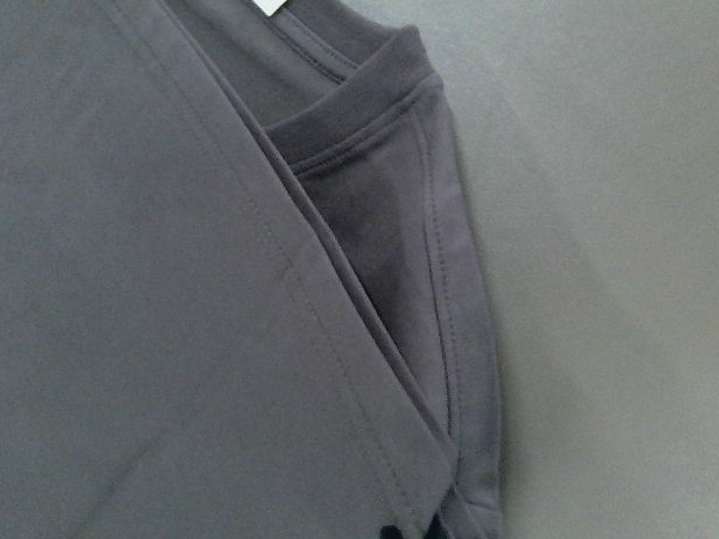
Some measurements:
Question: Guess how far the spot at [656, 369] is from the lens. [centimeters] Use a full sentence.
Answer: Relative to the camera, the spot at [656, 369] sits at a depth of 17.7 centimeters.

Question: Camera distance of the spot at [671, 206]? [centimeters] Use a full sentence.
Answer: The camera is separated from the spot at [671, 206] by 17.4 centimeters.

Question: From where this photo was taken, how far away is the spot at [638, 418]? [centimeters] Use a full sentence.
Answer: From where the picture was taken, the spot at [638, 418] is about 17.9 centimeters away.

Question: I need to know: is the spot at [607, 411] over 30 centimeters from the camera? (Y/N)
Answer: N

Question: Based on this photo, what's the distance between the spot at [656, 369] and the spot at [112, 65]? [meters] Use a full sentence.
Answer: Measured in 3D, the distance from the spot at [656, 369] to the spot at [112, 65] is 0.235 meters.

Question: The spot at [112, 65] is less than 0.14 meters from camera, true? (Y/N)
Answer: N

